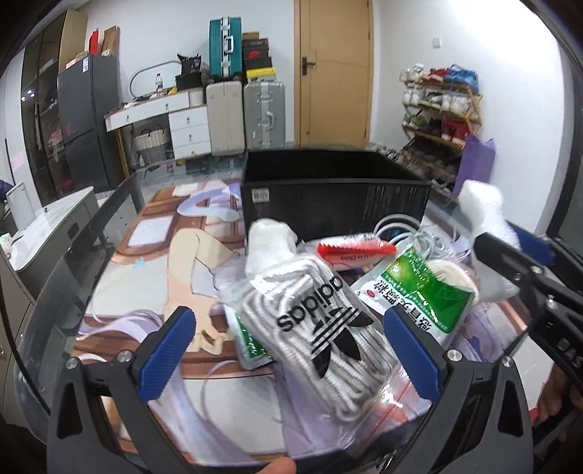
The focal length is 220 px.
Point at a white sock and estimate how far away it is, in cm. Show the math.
Position in the image: (270, 240)
Opposite edges: (247, 247), (296, 251)
Size in pixels = √((296 − 247)² + (251 − 247)²) = 49 px
True size ≈ 3.5 cm
Distance from the camera = focal length × true size ÷ size in pixels = 220 × 3.5 ÷ 49 = 15.7 cm
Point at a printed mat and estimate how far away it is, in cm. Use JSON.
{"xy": [153, 262], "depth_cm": 20.1}
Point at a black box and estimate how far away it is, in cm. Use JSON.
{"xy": [335, 193], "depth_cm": 16.8}
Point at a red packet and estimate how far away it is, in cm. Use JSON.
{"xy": [353, 248], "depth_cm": 14.5}
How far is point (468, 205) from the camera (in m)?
0.130
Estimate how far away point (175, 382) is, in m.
0.108
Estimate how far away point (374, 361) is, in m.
0.103
